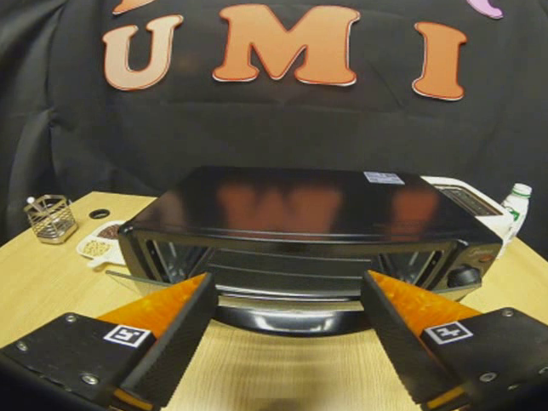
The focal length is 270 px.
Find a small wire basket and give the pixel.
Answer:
[50, 218]

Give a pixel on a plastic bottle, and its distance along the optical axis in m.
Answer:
[516, 204], 0.330 m

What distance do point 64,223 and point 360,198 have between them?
0.604m

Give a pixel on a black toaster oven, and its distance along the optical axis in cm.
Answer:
[299, 203], 27.0 cm

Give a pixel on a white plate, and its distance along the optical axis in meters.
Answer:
[97,247], 0.449 meters

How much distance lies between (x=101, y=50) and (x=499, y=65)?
4.107 ft

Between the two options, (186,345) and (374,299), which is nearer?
(186,345)

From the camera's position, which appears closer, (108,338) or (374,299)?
(108,338)

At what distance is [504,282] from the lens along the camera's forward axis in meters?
0.338

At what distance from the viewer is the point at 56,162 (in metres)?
0.795

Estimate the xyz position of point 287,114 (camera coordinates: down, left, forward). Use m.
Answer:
(-0.262, -0.032, 0.656)

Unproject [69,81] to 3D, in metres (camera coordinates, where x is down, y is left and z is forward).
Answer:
(-0.478, 0.758, 0.670)

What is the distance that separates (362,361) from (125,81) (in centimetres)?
93.7

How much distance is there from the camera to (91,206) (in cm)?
63.8

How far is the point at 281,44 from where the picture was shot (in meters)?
0.569

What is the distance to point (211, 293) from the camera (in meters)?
0.148

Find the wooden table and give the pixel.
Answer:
(18, 288)

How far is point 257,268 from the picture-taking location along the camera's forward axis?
32.9cm

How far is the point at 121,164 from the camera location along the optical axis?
795 mm

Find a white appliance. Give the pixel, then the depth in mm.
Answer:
[468,197], 365 mm

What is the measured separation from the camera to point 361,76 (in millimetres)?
581

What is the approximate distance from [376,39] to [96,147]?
0.951m

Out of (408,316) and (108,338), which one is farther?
(408,316)
